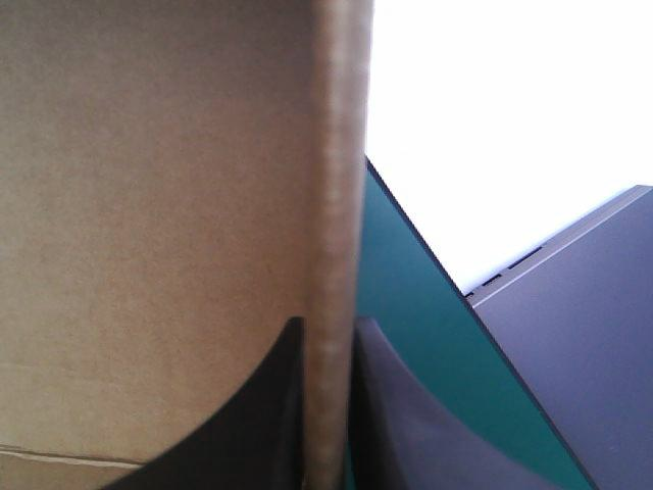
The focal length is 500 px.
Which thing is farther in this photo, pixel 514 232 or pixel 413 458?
pixel 514 232

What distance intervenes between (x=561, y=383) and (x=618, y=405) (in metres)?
0.034

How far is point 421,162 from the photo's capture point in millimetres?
234

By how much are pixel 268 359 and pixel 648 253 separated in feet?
0.734

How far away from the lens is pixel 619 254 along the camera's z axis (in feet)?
0.805

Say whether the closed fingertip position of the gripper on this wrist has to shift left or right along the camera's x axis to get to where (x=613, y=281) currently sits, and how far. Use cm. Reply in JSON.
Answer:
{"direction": "right", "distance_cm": 13.9}

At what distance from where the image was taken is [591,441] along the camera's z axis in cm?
26.0

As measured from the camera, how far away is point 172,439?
0.177 m

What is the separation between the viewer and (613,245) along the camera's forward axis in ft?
0.802

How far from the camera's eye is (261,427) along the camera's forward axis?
74mm

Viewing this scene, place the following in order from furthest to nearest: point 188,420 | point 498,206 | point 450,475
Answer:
point 498,206, point 188,420, point 450,475

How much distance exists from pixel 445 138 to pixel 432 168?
0.015 metres

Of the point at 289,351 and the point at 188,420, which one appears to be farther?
the point at 188,420

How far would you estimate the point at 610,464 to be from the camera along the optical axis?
263mm

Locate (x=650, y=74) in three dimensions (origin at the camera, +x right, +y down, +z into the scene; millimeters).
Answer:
(149, -68, 234)

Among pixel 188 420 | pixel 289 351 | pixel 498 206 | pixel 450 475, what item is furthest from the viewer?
pixel 498 206

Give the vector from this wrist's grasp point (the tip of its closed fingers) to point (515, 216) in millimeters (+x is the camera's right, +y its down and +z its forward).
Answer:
(89, -34, 119)

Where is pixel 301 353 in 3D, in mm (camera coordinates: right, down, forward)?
(-5, 26, 98)

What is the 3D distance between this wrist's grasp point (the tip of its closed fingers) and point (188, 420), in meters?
0.079

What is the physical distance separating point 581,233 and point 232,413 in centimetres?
21.5

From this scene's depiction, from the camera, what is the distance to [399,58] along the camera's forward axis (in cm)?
22.6

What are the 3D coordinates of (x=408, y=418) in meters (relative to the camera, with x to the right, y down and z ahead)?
(0.013, 0.030, 0.077)

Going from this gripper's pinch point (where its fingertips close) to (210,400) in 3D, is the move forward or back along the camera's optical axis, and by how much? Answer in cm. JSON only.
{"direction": "forward", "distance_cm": 4.9}

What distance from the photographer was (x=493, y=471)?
0.064 m

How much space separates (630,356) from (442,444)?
23.2cm

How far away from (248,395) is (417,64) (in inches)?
7.20

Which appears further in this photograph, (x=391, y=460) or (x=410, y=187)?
(x=410, y=187)
